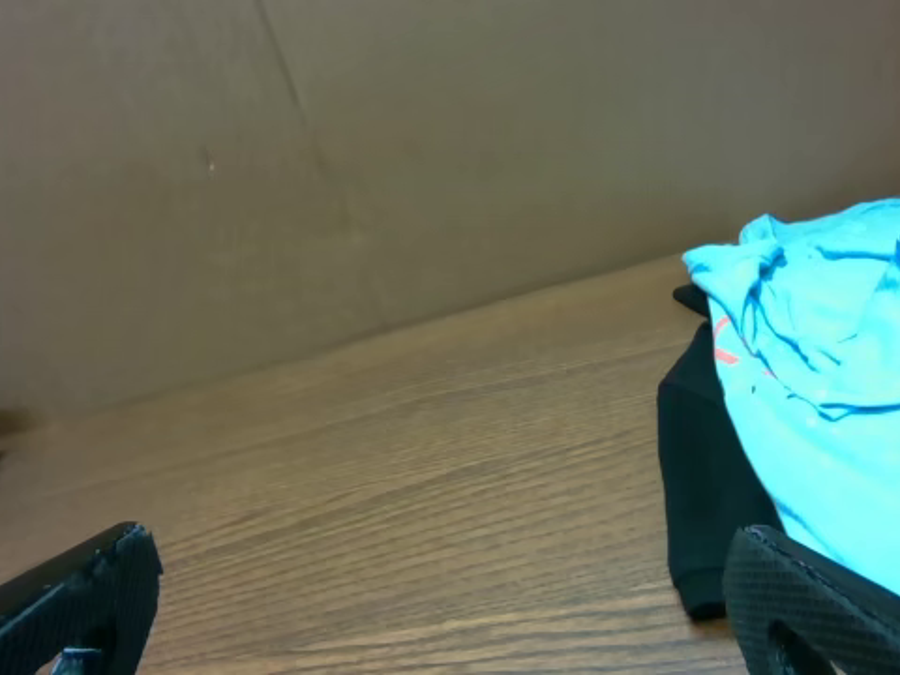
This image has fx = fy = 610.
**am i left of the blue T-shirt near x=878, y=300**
yes

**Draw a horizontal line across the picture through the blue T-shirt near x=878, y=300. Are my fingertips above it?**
no

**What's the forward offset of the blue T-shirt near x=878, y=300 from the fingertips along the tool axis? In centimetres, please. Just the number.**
28.6

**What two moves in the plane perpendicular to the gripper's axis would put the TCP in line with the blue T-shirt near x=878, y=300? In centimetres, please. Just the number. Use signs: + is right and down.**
27.5, 6.8

